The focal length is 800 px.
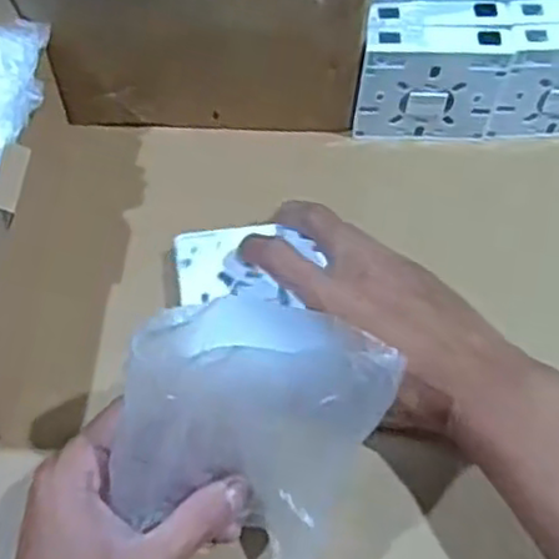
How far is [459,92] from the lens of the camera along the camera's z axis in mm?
497

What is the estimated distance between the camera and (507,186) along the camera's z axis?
1.719 ft

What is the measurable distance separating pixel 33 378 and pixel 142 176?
14.8 centimetres

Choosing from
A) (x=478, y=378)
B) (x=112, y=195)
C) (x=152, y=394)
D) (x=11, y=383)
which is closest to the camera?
(x=152, y=394)

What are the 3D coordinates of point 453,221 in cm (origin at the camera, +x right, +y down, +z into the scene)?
(11.2, -3.9, 52.6)

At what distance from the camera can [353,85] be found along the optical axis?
49.5 centimetres

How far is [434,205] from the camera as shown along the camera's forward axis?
0.530 m

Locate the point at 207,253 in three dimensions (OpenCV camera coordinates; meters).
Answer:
(-0.043, -0.016, 0.473)

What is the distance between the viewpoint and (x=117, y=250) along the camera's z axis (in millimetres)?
495

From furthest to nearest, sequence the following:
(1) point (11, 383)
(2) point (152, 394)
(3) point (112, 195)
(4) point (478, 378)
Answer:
1. (3) point (112, 195)
2. (1) point (11, 383)
3. (4) point (478, 378)
4. (2) point (152, 394)

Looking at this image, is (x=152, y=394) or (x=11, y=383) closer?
(x=152, y=394)

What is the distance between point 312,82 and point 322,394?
0.232 m

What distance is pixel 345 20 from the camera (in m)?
0.441

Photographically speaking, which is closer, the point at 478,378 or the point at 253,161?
the point at 478,378

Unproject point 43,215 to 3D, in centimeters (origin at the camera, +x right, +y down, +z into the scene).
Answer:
(-14.8, -4.0, 49.5)

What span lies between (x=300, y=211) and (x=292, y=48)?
0.100 meters

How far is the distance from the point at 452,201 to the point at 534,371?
16.2 cm

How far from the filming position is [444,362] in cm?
39.4

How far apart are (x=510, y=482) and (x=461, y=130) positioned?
0.241 m

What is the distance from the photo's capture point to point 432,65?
18.61 inches

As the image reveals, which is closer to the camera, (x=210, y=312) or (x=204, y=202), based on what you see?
(x=210, y=312)

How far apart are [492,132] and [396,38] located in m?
0.107

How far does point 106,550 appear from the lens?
0.348 meters
